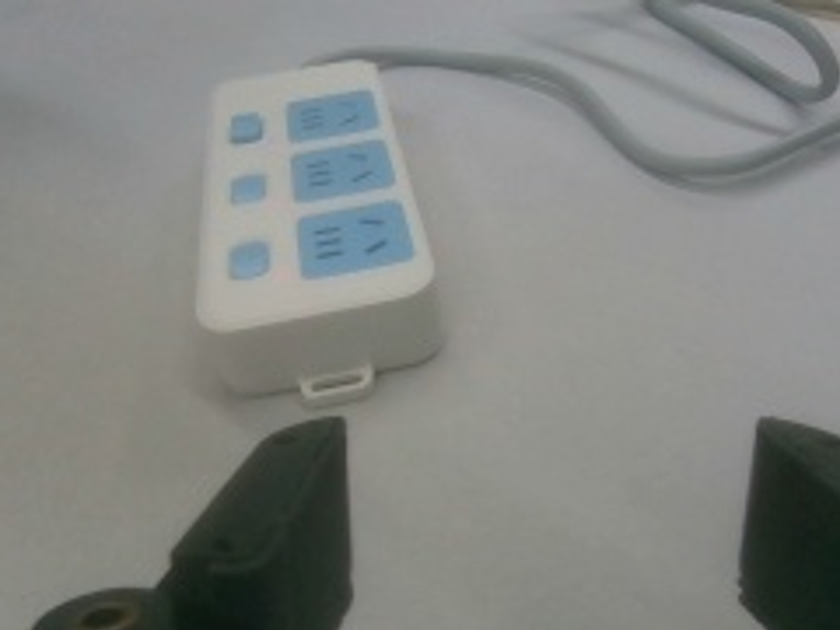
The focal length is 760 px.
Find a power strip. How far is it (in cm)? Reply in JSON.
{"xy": [316, 295], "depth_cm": 22.0}
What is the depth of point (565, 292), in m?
0.260
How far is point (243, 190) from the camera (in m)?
0.261
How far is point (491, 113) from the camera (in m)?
0.347
